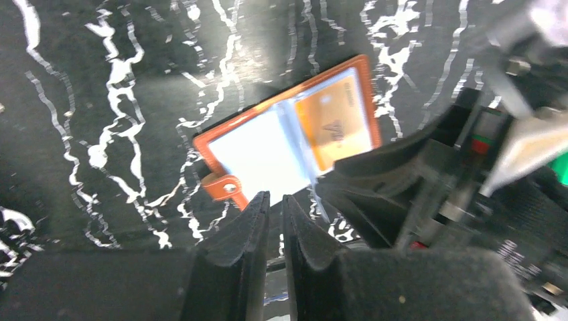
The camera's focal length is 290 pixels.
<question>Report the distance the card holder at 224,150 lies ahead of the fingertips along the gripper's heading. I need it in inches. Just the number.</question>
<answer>3.4</answer>
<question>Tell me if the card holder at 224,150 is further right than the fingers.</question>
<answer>Nope.</answer>
